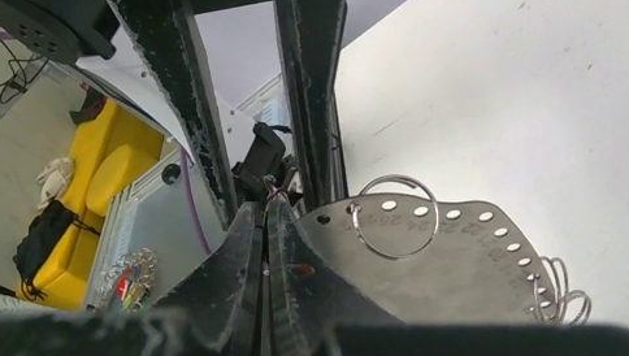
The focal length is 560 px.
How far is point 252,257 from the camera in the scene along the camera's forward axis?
0.103 meters

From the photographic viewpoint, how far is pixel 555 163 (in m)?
0.483

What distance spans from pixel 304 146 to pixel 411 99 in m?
0.511

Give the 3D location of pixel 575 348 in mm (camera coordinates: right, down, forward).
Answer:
(15, 10, 34)

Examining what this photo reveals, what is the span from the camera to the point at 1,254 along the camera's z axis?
2600 millimetres

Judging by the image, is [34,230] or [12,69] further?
[34,230]

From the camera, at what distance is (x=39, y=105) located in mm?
3019

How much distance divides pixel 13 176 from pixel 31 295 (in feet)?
2.217

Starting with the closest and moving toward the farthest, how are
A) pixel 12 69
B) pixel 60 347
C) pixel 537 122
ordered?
1. pixel 60 347
2. pixel 537 122
3. pixel 12 69

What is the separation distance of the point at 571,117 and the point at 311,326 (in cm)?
48.2

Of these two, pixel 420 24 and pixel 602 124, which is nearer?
pixel 602 124

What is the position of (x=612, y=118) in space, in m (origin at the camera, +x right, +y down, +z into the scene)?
(0.240, -0.049, 0.469)

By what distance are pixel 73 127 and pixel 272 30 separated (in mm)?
2657

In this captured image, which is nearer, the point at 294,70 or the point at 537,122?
the point at 294,70

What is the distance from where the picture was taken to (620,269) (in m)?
0.406

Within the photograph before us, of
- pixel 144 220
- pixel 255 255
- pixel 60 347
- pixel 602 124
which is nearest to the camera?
pixel 60 347

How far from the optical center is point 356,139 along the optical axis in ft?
2.246

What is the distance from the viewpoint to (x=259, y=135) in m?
0.690

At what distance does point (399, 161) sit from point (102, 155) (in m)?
2.460

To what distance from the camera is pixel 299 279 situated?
91 mm

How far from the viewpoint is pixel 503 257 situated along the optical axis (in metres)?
0.166

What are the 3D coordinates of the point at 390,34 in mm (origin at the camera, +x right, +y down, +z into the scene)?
(101, -194, 752)

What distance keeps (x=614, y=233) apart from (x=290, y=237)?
0.380 meters
